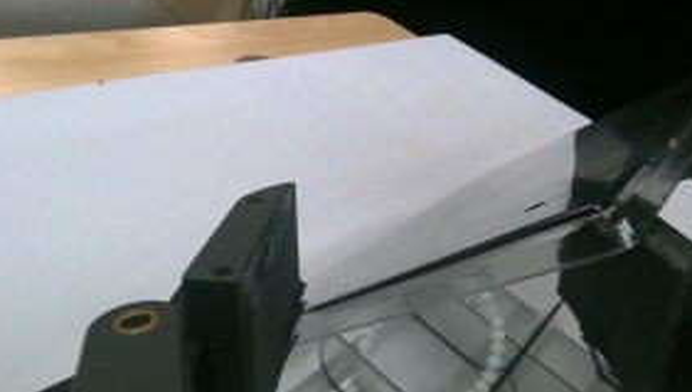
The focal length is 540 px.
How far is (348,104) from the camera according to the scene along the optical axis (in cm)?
40.3

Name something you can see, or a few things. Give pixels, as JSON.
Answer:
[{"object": "lid", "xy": [471, 228]}]

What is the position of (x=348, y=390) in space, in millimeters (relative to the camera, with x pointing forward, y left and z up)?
(209, -1, -77)

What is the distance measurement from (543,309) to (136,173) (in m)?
0.223

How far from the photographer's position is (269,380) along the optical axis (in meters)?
0.085

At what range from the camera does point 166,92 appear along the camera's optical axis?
0.345 metres

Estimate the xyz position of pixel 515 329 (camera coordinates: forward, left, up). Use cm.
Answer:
(26.3, -8.6, -6.7)

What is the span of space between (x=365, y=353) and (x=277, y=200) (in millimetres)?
145

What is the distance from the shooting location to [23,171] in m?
0.256

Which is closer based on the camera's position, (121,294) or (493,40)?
(121,294)

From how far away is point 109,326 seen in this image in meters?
0.069

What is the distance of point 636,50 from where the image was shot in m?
0.910

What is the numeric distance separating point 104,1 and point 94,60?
1.851 m

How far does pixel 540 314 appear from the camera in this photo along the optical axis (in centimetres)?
27.6

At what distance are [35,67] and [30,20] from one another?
1.642 metres

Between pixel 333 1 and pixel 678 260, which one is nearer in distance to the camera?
pixel 678 260

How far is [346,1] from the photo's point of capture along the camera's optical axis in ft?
4.623
